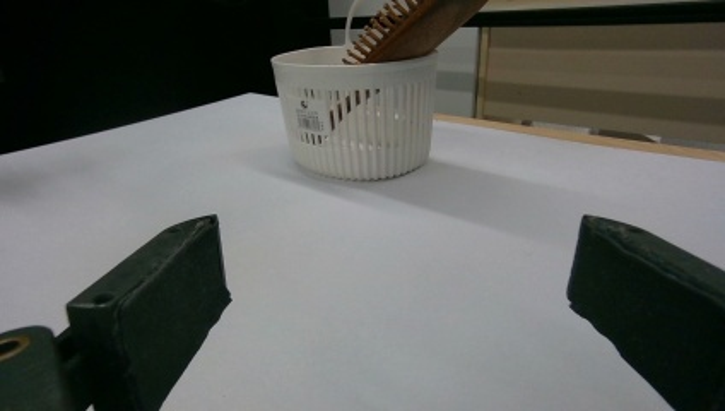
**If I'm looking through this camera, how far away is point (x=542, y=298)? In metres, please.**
Around 0.194 m

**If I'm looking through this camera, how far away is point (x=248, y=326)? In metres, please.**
Around 0.191 m

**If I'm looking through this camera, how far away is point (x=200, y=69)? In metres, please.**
Around 1.460 m

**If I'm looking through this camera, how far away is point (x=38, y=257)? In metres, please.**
Around 0.261 m

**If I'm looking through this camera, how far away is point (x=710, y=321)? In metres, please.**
Around 0.061 m

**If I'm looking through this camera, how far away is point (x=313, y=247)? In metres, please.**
Around 0.250 m

